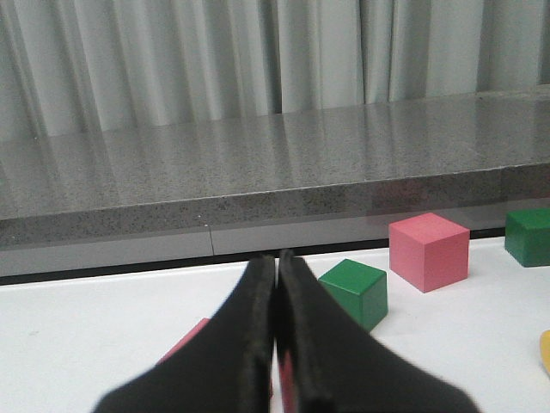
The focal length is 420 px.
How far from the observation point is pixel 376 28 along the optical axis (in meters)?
1.087

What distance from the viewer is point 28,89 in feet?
3.779

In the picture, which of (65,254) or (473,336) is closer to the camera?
(473,336)

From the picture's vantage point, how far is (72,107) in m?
1.168

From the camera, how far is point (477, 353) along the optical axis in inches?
14.72

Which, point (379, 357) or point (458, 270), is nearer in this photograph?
point (379, 357)

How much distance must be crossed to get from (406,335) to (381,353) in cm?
37.0

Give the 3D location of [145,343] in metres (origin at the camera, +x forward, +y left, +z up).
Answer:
(0.438, 0.134, -0.161)

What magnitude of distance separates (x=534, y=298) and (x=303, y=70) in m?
0.860

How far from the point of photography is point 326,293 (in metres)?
0.096

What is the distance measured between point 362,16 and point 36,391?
3.436 ft

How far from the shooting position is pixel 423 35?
1.142 metres

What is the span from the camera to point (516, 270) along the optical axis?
484mm

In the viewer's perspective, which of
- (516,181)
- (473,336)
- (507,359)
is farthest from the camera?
(516,181)

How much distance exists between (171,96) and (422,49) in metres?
0.695

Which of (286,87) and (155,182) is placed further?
(286,87)

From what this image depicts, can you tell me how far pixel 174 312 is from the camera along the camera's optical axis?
485mm

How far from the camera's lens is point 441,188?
53.4cm

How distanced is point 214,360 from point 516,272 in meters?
0.503

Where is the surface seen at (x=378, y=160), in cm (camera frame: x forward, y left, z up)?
(61.6, -15.0, 3.9)

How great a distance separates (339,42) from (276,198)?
2.296 feet

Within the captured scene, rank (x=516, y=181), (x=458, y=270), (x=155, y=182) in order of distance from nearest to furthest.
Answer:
(x=458, y=270), (x=516, y=181), (x=155, y=182)

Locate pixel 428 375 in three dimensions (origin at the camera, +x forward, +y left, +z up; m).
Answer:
(0.064, -0.023, -0.029)
